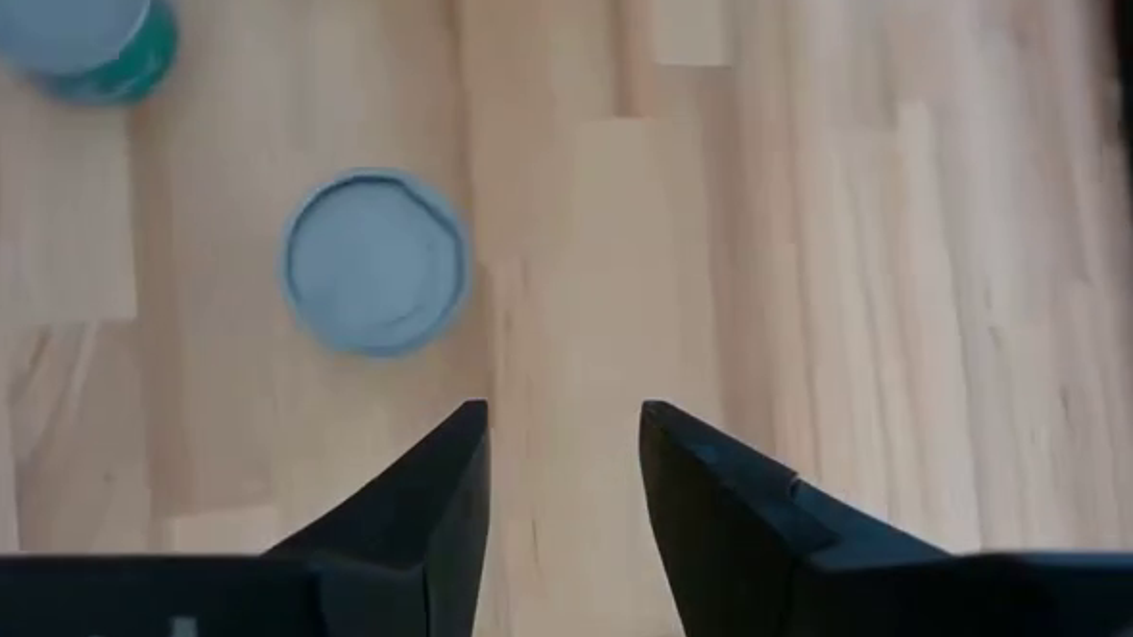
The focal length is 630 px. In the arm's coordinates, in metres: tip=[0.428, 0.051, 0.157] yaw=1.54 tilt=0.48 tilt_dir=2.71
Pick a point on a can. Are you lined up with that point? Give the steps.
Can: pixel (77, 23)
Where the gripper would land: (460, 391)
Offset right in the picture ≈ -0.143 m
Offset up in the picture ≈ 0.133 m
Picture right, in the arm's axes = (cos(yaw), sin(yaw)) = (cos(1.54), sin(1.54)) = (0.031, 1.000)
Picture up, in the arm's axes = (-sin(yaw), cos(yaw)) = (-1.000, 0.031)
Move = offset right × picture right + offset up × picture up = -0.143 × (0.031, 1.000) + 0.133 × (-1.000, 0.031) = (-0.137, -0.139) m
Goal = tip + move = (0.428, 0.051) + (-0.137, -0.139) = (0.291, -0.088) m
Distance to move = √((-0.137)² + (-0.139)²) = 0.195 m
Lined up (within 0.02 m)? 0.195 ≥ 0.02, so no
